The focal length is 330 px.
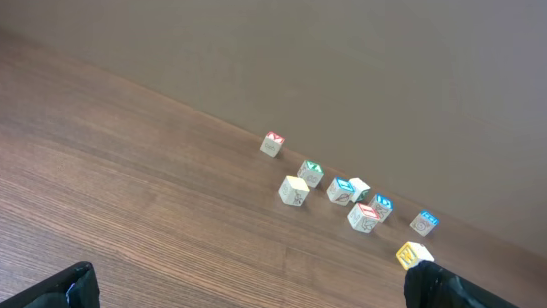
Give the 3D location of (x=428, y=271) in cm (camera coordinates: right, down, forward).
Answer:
(4.2, 3.2, 8.9)

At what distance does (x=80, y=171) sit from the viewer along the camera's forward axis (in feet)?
1.134

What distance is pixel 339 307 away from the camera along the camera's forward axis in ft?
1.123

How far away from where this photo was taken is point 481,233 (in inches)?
27.68

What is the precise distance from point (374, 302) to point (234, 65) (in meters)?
0.435

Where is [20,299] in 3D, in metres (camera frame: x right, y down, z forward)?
(-0.054, 0.031, 0.065)

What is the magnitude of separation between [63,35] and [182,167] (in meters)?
0.378

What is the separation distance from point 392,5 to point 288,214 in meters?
0.371

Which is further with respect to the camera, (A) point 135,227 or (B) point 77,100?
(B) point 77,100

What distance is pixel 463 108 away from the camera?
0.598 metres

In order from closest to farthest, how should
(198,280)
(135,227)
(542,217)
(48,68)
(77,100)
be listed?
(198,280) < (135,227) < (77,100) < (48,68) < (542,217)

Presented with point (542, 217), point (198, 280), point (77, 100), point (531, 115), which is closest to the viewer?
point (198, 280)

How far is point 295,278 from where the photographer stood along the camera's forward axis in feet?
1.146

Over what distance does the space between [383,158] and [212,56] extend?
37.9 centimetres

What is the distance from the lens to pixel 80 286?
82 mm

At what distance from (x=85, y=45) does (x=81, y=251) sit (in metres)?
0.462

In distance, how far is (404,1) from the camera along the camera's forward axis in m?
0.527

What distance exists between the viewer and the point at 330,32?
55.3 centimetres

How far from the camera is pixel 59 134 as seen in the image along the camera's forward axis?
0.383 metres

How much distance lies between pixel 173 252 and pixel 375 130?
45.1cm

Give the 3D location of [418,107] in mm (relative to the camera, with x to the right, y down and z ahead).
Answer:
(261, -84, 601)

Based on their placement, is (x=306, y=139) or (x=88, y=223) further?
(x=306, y=139)

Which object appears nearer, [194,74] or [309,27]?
[309,27]
